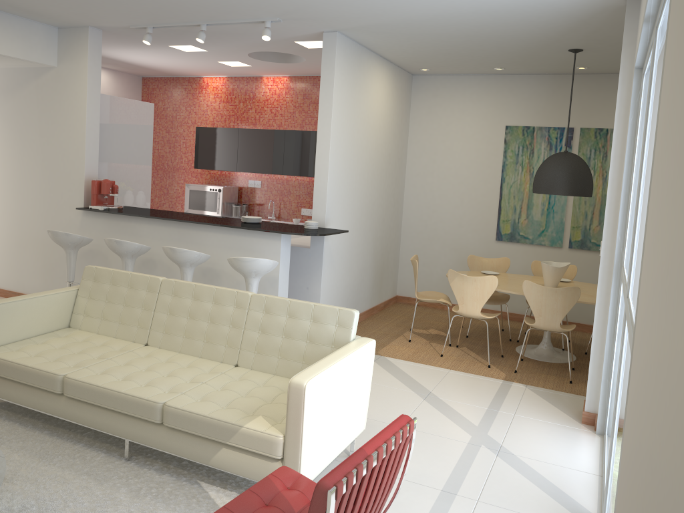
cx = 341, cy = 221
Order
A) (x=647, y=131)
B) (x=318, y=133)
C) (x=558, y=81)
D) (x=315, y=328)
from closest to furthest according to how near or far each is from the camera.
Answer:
1. (x=647, y=131)
2. (x=315, y=328)
3. (x=318, y=133)
4. (x=558, y=81)

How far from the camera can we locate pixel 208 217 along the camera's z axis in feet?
20.9

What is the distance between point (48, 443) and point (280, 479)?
5.98 feet

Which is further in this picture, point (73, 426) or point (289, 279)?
point (289, 279)

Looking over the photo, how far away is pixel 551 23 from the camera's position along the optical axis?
5.14m

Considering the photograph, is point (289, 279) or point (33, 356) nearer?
point (33, 356)

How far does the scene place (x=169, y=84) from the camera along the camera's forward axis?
991 centimetres

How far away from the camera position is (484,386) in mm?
5201

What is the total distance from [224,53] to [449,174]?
336 cm

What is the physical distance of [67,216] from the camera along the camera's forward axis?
671 cm

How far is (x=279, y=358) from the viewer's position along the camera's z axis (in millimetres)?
3881

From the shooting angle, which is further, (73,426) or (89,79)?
(89,79)

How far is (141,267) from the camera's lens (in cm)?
630

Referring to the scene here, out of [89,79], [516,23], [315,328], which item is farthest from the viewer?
[89,79]

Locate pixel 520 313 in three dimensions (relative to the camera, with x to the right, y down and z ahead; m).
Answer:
(2.33, 1.20, 7.73)

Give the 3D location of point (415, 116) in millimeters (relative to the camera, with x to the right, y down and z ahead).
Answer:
(1012, -1454, 8185)

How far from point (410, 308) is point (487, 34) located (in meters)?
3.89

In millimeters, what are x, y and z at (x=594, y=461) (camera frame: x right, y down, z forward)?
(1674, 1586, 3914)

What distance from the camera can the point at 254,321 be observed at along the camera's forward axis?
400cm

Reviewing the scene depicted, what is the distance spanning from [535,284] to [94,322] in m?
3.82

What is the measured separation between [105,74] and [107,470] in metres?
7.53

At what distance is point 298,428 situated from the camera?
297cm

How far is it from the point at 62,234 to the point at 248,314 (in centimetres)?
298
